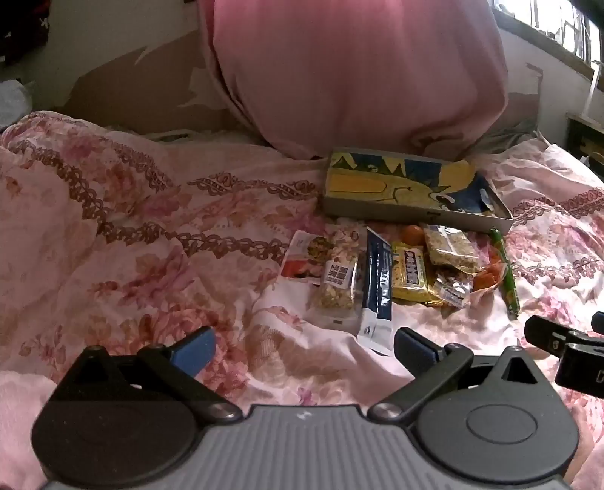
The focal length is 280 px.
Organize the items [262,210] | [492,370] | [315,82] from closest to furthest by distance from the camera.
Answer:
[492,370]
[262,210]
[315,82]

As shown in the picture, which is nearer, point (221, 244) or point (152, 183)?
point (221, 244)

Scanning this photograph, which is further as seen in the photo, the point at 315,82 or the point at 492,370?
the point at 315,82

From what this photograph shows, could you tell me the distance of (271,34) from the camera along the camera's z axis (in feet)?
1.849

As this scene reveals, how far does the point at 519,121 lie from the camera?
0.715 meters

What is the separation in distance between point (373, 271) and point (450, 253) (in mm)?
118

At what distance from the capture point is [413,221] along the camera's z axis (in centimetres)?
43.6

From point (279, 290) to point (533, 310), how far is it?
0.357 metres

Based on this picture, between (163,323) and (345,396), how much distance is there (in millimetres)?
198

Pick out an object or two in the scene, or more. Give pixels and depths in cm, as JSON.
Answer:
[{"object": "dark blue sachet", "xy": [376, 290], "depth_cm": 29.8}, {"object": "rice crisp bar", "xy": [449, 247], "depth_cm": 34.9}, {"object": "orange snack bag", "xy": [489, 277], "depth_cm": 31.2}, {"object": "rumpled floral bedspread", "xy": [132, 234], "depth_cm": 41.9}, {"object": "large pink pillow", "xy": [359, 72], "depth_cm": 61.8}, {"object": "yellow packet", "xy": [410, 277], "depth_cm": 33.8}]

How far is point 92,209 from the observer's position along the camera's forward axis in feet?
1.284

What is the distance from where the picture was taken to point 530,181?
1.629 feet

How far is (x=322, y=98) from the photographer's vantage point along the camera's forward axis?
68.2 centimetres

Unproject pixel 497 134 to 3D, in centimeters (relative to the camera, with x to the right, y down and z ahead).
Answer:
(66.7, -44.2, 73.1)

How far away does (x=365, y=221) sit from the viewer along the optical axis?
17.96 inches

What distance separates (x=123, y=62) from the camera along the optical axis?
2.071ft

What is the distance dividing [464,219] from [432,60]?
1.601ft

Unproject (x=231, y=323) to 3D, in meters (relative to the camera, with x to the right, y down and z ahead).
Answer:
(-0.078, 0.065, 0.284)
